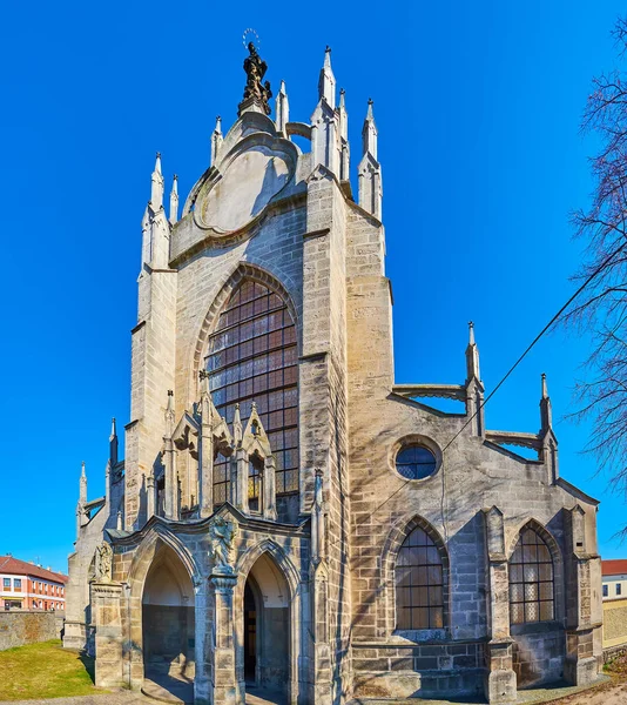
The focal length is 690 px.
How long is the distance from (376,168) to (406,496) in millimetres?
10676

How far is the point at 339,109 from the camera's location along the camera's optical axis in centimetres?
2173

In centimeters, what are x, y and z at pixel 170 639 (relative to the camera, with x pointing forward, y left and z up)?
(1784, 368, -740)

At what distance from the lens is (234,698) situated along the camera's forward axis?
44.7 feet

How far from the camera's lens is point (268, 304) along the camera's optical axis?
20797 mm

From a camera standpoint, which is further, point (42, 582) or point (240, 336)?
point (42, 582)

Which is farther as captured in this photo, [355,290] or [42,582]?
[42,582]

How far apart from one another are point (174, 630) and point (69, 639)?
9.15 metres

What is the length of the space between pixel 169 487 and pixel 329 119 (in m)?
11.3

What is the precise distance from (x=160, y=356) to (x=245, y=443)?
647 cm

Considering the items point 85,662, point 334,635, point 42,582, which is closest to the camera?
point 334,635

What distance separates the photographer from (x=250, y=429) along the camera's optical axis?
17.1 m

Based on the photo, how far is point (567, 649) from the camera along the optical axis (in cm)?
1780

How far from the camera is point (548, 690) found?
16.9 metres

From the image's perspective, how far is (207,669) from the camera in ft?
46.4

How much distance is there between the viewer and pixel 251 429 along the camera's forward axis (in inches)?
686

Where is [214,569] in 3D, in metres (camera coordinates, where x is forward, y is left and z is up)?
(14.09, 2.02, -4.41)

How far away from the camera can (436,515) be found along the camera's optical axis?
17766mm

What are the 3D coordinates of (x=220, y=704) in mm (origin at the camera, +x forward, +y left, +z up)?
(13539, 1827, -6882)

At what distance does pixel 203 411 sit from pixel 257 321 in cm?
514

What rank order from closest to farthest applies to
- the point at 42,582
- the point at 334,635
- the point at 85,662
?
the point at 334,635 < the point at 85,662 < the point at 42,582

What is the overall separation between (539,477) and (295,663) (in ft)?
26.5

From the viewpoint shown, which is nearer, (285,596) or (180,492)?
(285,596)
